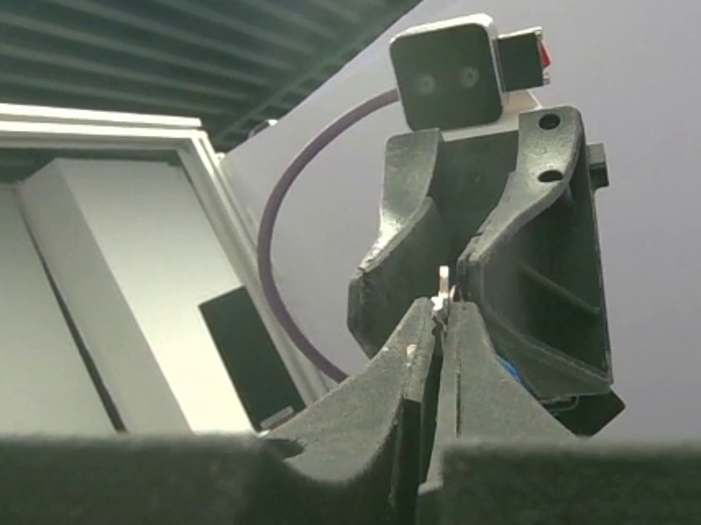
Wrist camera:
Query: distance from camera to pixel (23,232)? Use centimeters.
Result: It's about 353.8 centimeters away.
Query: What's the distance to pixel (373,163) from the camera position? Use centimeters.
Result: Close to 86.9 centimeters.
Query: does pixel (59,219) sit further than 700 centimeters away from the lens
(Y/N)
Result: N
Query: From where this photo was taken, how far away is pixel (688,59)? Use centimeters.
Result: About 69.5 centimeters from the camera.
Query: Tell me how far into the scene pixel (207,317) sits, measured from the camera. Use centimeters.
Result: It's roughly 108.8 centimeters from the lens.
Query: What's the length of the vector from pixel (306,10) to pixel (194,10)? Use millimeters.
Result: Looks like 587 millimeters.
